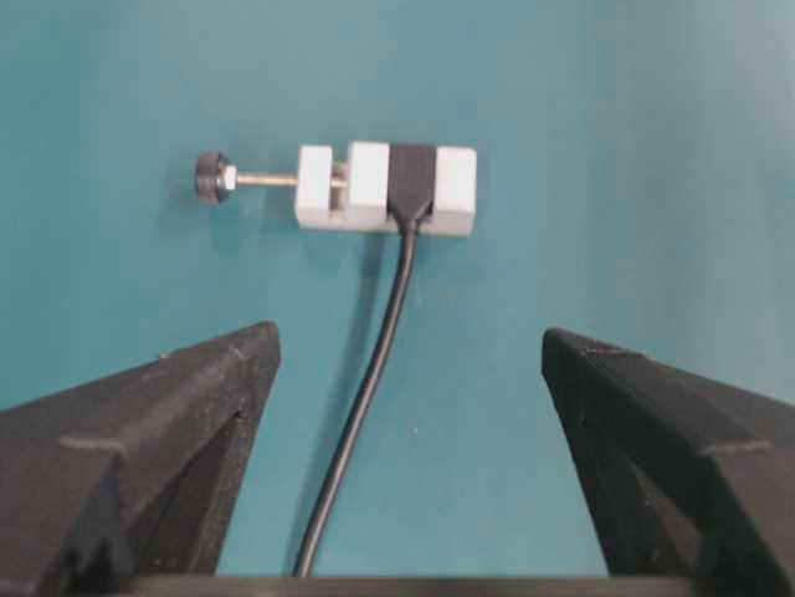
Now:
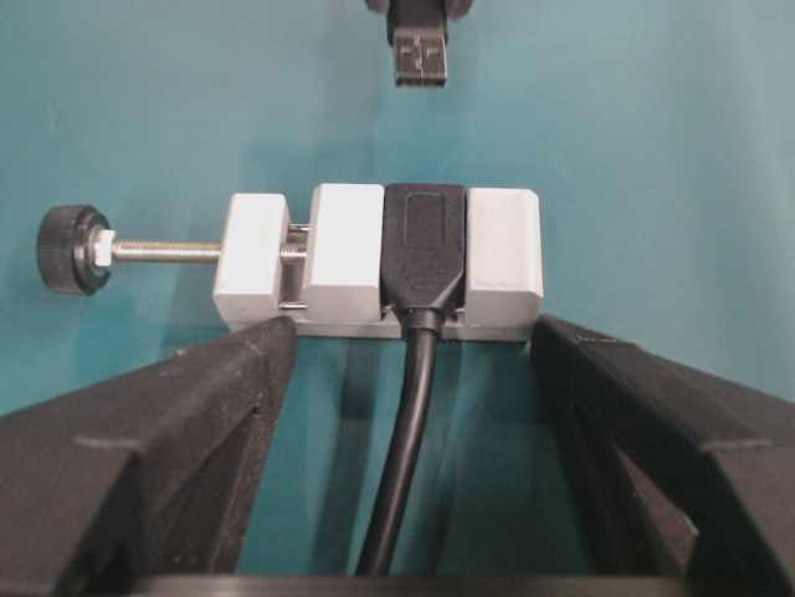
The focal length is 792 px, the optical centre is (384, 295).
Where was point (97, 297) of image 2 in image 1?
[223, 205]
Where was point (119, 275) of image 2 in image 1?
[234, 191]
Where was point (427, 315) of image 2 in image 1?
[412, 222]
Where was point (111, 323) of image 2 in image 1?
[231, 220]
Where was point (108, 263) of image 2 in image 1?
[233, 187]
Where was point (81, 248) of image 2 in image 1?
[220, 178]
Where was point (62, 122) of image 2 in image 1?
[188, 92]
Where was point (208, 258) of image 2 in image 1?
[290, 185]
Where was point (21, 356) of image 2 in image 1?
[182, 237]
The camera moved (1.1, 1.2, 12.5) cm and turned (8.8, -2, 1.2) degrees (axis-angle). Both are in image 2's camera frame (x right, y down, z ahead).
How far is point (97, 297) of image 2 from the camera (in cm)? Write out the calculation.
In image 1: (223, 205)
Lens distortion: small
Corrected for the turn = (223, 205) rotated by (-8.8, 2, -1.2) degrees = (252, 330)
Shift in x = 252 - 97 = 155 px
Pixels from centre = 252 - 384 = -132 px
Depth = (focal length × move right - pixels from centre × move ahead) / shift = (792 × 1.1 - (-132) × 12.5) / 155 = (871.2 - (-1650)) / 155 = 2521.2 / 155 = 16.3 cm
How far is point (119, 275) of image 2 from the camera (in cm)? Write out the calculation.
In image 1: (234, 191)
Lens distortion: small
Corrected for the turn = (234, 191) rotated by (-8.8, 2, -1.2) degrees = (263, 316)
Shift in x = 263 - 119 = 144 px
Pixels from centre = 263 - 384 = -121 px
Depth = (focal length × move right - pixels from centre × move ahead) / shift = (792 × 1.1 - (-121) × 12.5) / 144 = (871.2 - (-1512.5)) / 144 = 2383.7 / 144 = 16.6 cm
